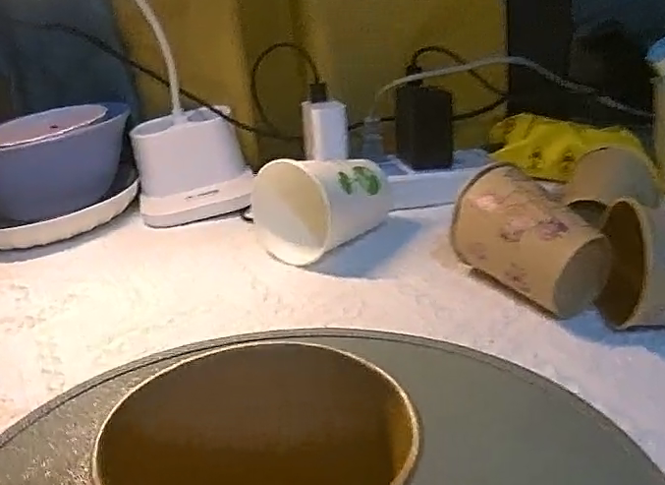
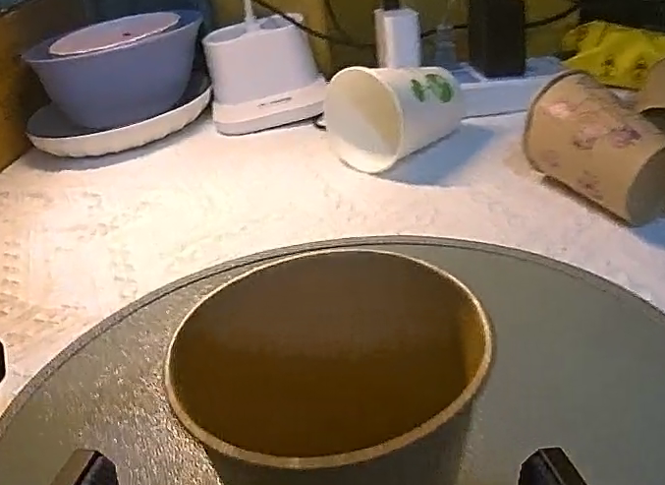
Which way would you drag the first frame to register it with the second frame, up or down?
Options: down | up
up
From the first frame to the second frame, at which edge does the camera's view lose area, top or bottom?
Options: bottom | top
top
